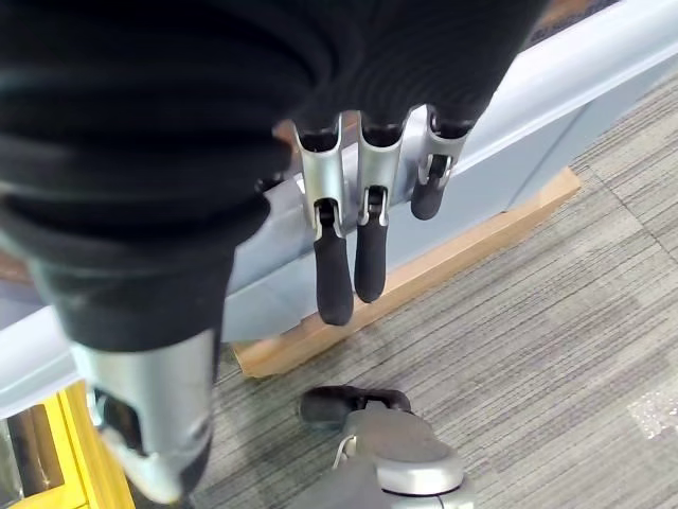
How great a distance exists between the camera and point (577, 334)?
2.044 feet

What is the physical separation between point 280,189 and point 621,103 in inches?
12.13

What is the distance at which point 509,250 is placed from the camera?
0.686 metres

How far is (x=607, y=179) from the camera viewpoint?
0.707 metres

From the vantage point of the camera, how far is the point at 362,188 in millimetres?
122

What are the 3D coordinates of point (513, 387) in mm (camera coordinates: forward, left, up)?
(609, -345, -211)

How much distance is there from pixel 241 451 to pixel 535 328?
0.592 m

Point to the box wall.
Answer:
(572, 85)

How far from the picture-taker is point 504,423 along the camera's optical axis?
0.593 meters

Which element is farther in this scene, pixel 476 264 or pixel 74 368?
pixel 476 264

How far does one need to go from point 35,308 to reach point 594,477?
78.3cm

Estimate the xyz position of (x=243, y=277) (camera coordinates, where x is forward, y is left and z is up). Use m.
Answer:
(0.156, 0.037, -0.003)

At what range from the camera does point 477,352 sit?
0.633 meters

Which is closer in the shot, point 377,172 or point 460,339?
point 377,172

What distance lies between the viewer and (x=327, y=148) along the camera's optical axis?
104 millimetres

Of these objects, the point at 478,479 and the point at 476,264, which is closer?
the point at 478,479

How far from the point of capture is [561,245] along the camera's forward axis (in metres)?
0.676

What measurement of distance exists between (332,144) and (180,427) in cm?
8.6
